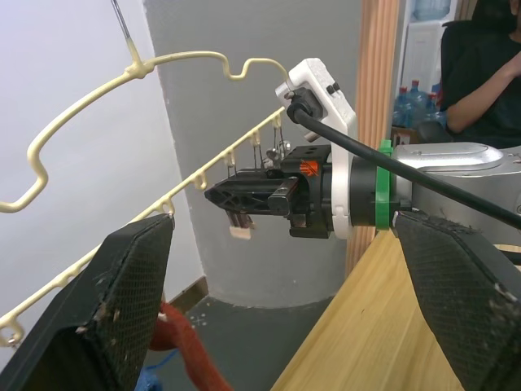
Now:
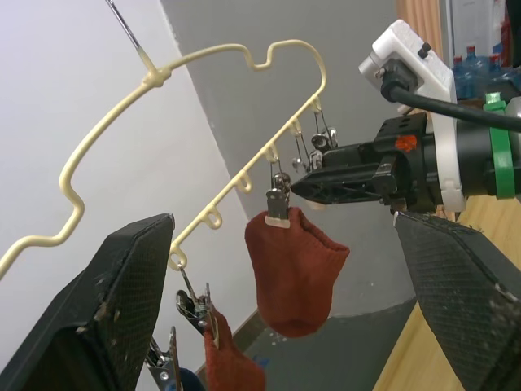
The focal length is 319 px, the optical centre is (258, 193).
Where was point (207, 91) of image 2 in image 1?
[167, 68]
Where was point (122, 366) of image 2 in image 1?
on the gripper
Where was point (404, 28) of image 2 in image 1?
moved
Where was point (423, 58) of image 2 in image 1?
moved
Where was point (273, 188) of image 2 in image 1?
moved
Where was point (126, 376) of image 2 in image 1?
on the gripper
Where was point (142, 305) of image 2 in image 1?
on the gripper
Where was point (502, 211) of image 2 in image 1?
hidden
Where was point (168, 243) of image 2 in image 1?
on the gripper
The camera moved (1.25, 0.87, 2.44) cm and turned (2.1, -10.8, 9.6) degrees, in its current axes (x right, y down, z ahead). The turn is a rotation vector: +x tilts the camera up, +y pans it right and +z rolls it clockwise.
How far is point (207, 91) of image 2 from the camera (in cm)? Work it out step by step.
In image 1: (167, 68)
Lens distortion: small
Without the rotation = (167, 68) rotated by (-2.1, 10.8, -9.6) degrees = (213, 97)
Disparity in x = 213 − 207 = 6 px, too small to triangulate
Depth by eye ≈ 91.2 cm
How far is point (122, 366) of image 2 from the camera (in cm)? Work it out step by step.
In image 1: it moves with the camera, so can't triangulate
Depth by eye ≈ 6.6 cm
